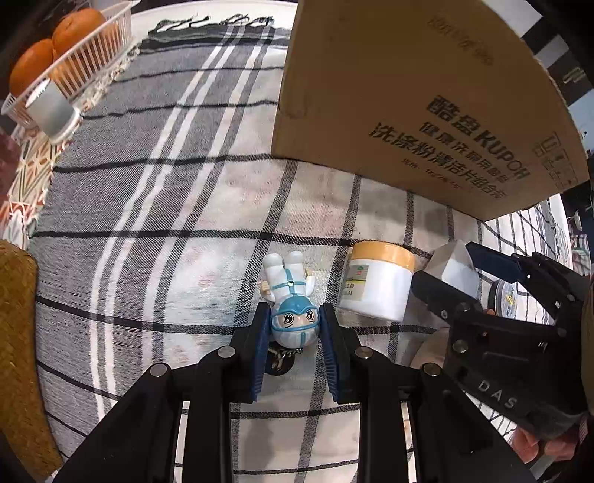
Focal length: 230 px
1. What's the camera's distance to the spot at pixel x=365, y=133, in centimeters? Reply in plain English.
Measured from the camera, the spot at pixel x=365, y=133 is 11.1 cm away.
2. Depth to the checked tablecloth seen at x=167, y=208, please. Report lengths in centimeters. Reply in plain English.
The distance from the camera to the checked tablecloth seen at x=167, y=208 is 13.3 cm.
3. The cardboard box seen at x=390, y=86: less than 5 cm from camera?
no
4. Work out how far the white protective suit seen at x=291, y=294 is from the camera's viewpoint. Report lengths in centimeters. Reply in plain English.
The camera sees the white protective suit seen at x=291, y=294 at a depth of 11.5 cm.
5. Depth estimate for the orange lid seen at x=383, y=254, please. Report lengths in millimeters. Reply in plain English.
From where the picture was taken, the orange lid seen at x=383, y=254 is about 113 mm away.
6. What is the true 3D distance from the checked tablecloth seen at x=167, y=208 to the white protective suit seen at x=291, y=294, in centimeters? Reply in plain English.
Between the checked tablecloth seen at x=167, y=208 and the white protective suit seen at x=291, y=294, the distance is 9.9 cm.
